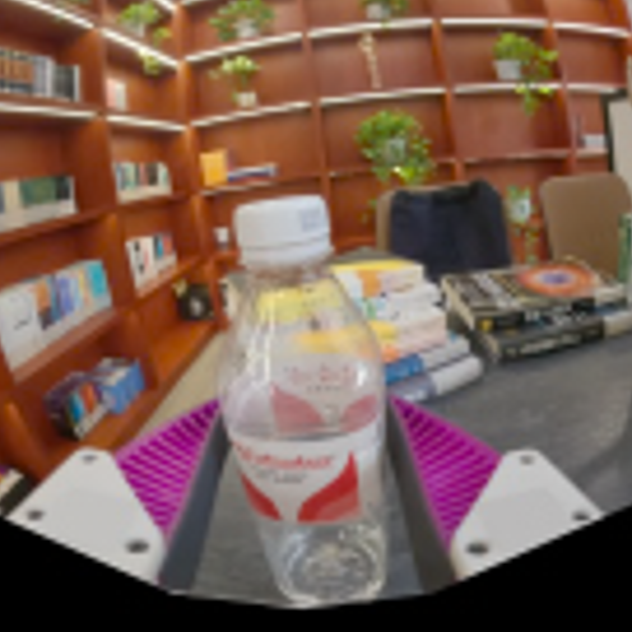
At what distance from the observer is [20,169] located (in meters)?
1.256

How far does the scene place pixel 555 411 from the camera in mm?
326

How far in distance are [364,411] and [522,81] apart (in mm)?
2525

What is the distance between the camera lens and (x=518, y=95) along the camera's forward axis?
204.6 cm

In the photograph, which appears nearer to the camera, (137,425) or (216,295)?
(137,425)

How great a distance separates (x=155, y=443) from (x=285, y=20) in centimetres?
265.6

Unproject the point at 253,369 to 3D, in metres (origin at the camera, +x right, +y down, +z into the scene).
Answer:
(-0.020, 0.018, 0.130)

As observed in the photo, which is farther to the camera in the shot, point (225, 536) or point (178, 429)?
point (225, 536)

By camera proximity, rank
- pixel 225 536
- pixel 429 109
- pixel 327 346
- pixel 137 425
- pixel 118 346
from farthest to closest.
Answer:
1. pixel 429 109
2. pixel 118 346
3. pixel 137 425
4. pixel 225 536
5. pixel 327 346

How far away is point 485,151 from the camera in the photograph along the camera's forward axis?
2.206 m

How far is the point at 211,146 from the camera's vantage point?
94.67 inches

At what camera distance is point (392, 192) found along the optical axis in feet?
3.566

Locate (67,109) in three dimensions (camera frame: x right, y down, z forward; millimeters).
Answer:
(-979, -760, 1213)

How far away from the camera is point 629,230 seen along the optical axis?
0.431 meters

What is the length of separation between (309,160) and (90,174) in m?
1.330

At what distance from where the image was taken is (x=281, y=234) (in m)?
0.124

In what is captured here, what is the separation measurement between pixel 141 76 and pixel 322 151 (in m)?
1.273

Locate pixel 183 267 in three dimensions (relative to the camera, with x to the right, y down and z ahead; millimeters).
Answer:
(-786, -272, 2319)

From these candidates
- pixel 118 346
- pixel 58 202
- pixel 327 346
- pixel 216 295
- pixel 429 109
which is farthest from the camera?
pixel 216 295

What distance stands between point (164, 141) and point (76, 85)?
1.036 m

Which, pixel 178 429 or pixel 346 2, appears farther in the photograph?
pixel 346 2

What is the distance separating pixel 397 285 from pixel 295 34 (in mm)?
2208

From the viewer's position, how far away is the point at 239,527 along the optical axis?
0.266m
